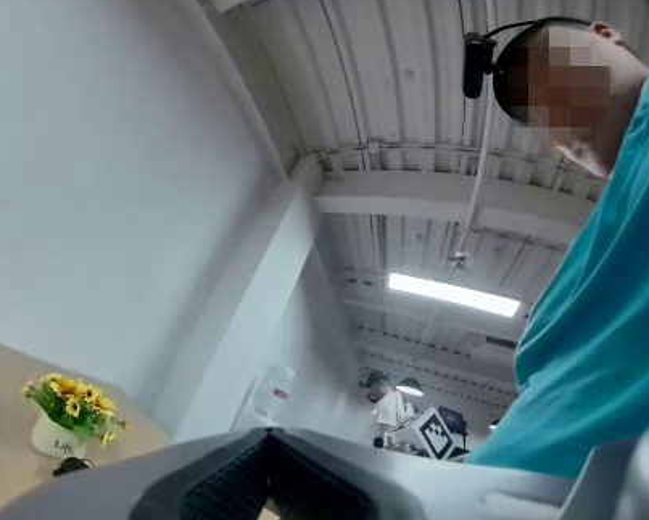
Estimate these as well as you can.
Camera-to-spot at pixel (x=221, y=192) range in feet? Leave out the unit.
4.9

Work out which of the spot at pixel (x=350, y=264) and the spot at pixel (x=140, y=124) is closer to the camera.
spot at pixel (x=140, y=124)

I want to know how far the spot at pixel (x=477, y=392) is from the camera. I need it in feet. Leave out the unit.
16.6

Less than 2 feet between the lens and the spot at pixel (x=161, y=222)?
No.

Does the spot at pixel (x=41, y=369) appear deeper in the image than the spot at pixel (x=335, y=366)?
No.

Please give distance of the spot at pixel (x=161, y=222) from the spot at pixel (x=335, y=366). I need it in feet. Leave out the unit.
14.8

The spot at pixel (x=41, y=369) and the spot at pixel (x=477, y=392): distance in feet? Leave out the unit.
23.4

